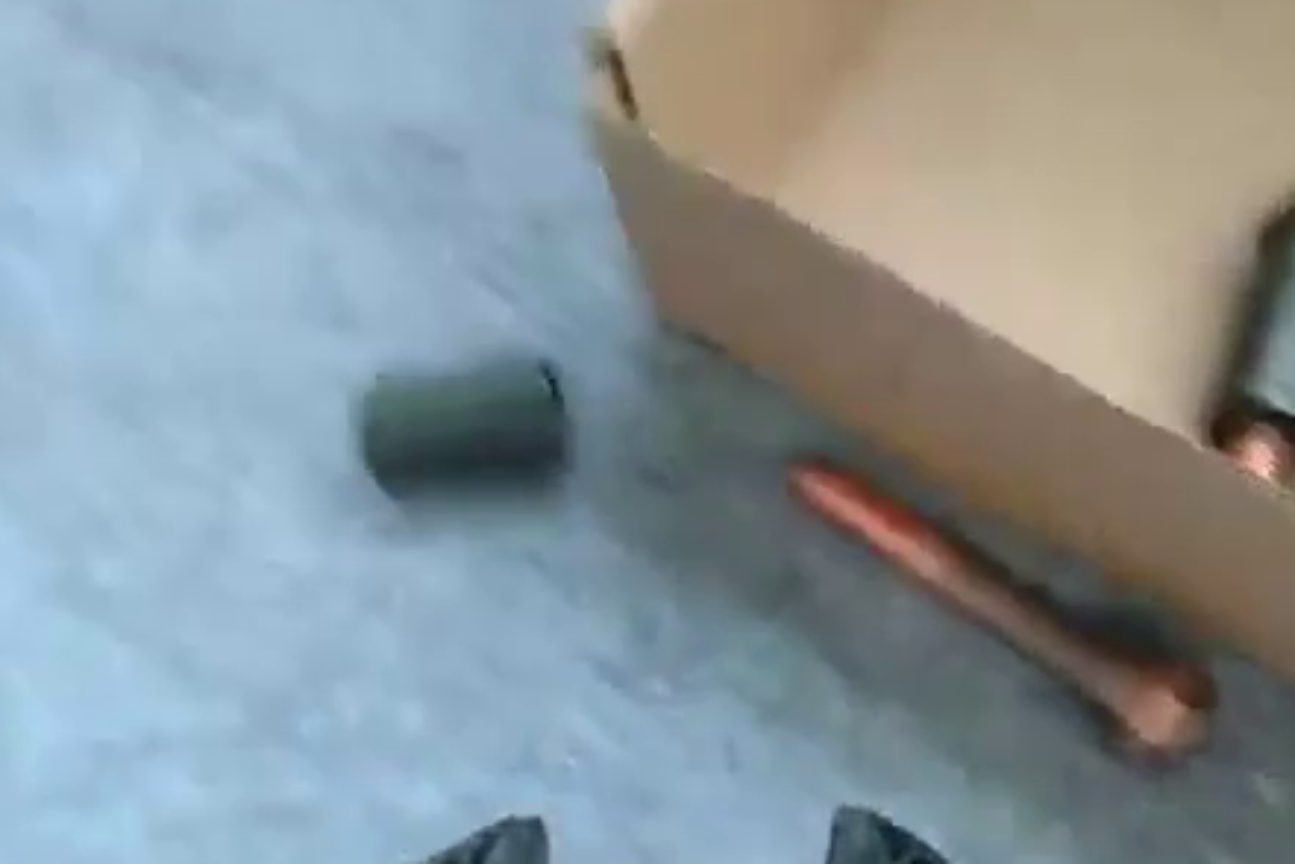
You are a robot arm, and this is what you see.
I'd like the distance from the camera to the copper-coloured bolt.
Answer: 21.4 cm
how big is the short dark sleeve lengthwise
Answer: 3.8 cm
will need to grip the short dark sleeve, how wide is it
Answer: 2.2 cm
